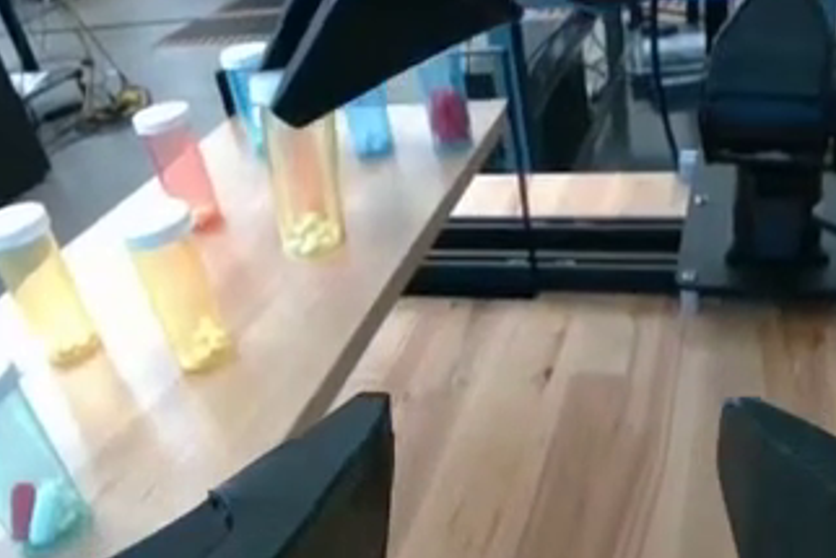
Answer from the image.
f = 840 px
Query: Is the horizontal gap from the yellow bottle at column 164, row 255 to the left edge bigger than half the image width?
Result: no
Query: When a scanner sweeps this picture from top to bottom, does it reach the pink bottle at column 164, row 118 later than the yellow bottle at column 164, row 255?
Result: no
